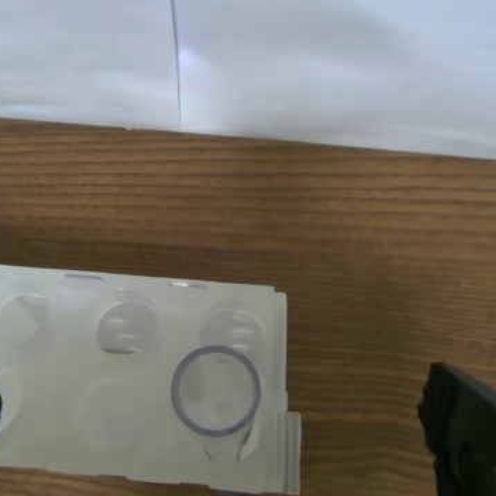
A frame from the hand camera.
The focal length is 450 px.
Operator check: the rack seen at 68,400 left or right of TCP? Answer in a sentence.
The side of the gripper that the rack seen at 68,400 is on is the left.
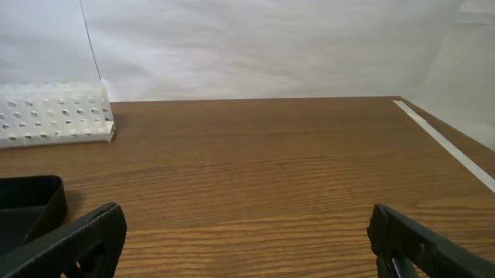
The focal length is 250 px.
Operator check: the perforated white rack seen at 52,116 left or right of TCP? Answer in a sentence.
The side of the gripper that the perforated white rack seen at 52,116 is on is the left.
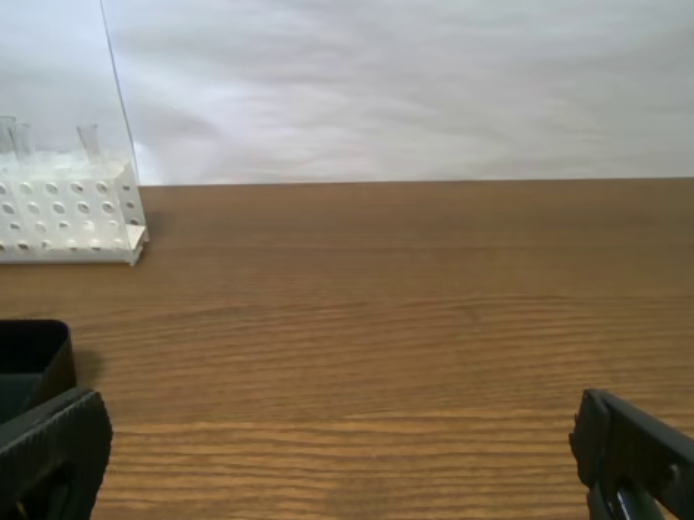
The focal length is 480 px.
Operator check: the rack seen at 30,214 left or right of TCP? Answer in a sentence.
The side of the gripper that the rack seen at 30,214 is on is the left.
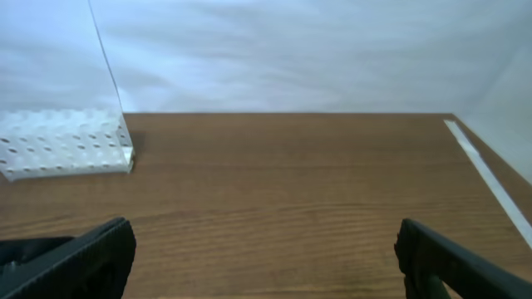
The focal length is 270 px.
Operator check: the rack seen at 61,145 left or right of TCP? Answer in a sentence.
The side of the gripper that the rack seen at 61,145 is on is the left.
